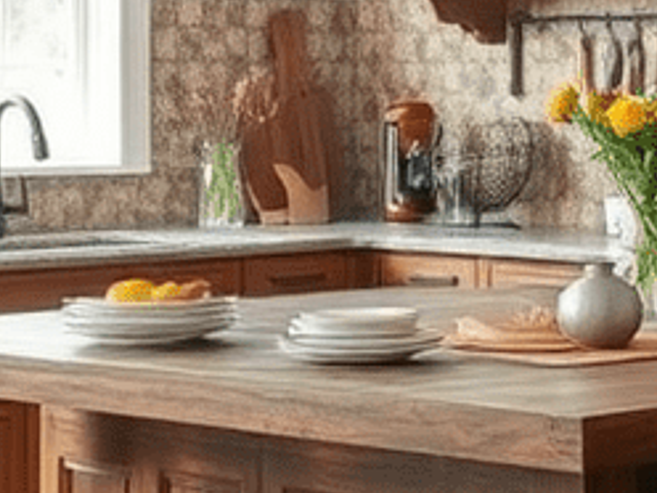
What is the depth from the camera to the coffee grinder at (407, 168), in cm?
787.5
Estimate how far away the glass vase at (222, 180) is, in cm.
774.2
